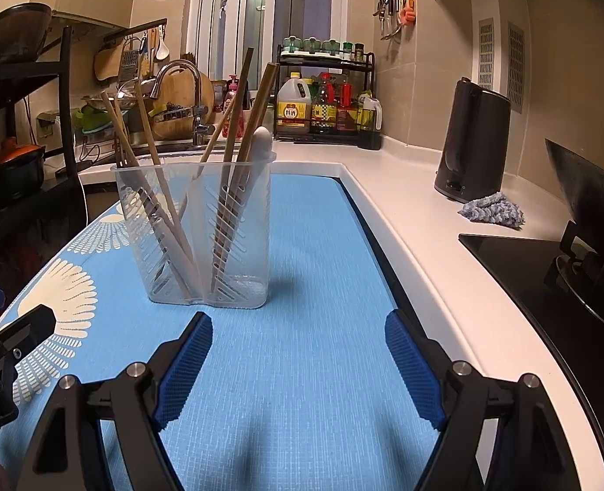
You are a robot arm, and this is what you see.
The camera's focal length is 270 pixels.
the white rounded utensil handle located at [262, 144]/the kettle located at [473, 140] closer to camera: The white rounded utensil handle
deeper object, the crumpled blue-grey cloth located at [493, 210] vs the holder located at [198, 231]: The crumpled blue-grey cloth
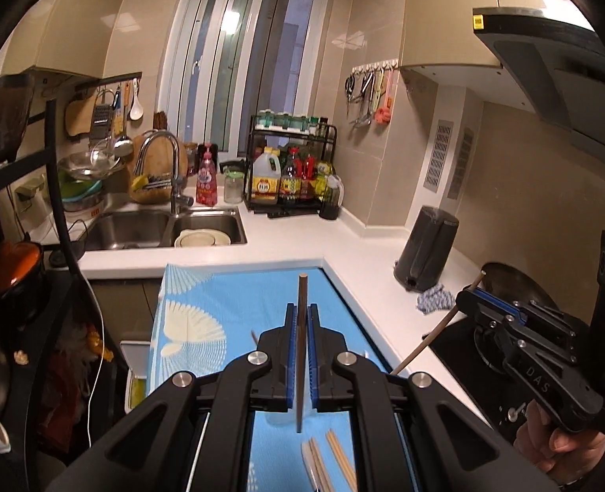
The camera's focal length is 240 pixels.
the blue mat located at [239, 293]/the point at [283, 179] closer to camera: The blue mat located at [239, 293]
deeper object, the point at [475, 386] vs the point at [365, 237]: The point at [365, 237]
